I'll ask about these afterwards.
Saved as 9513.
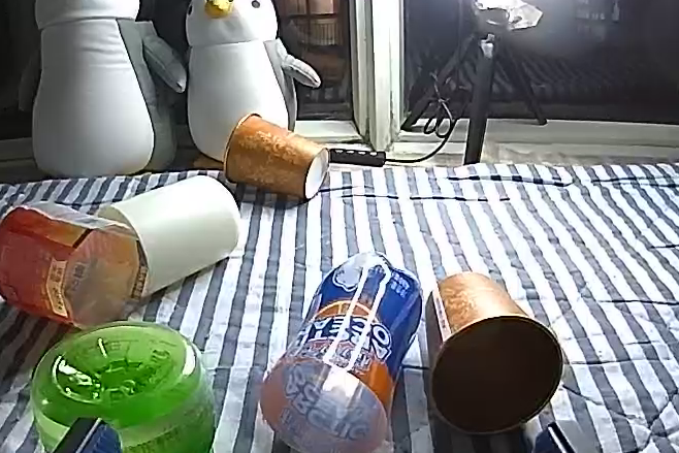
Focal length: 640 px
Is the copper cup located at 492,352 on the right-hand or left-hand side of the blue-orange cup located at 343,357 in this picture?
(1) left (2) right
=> 2
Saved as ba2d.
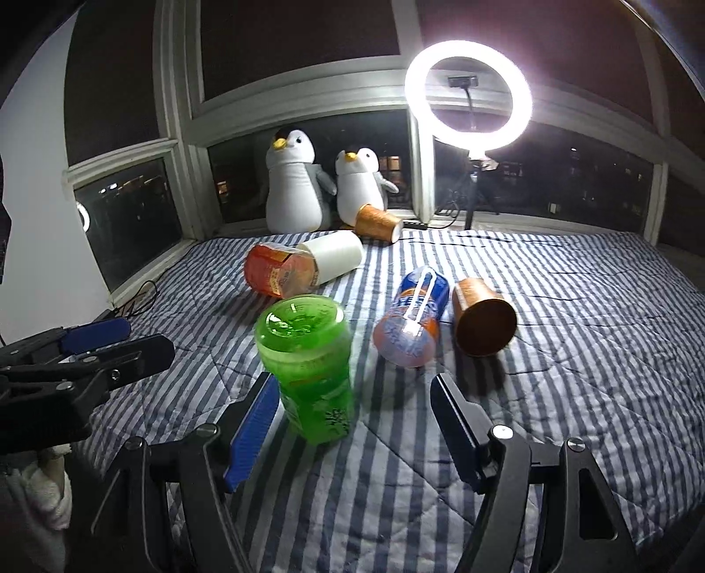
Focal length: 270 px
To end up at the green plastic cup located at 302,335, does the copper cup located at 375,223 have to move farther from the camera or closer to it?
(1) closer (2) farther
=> 1
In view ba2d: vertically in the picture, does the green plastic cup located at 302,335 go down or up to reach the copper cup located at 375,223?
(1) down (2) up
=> 2
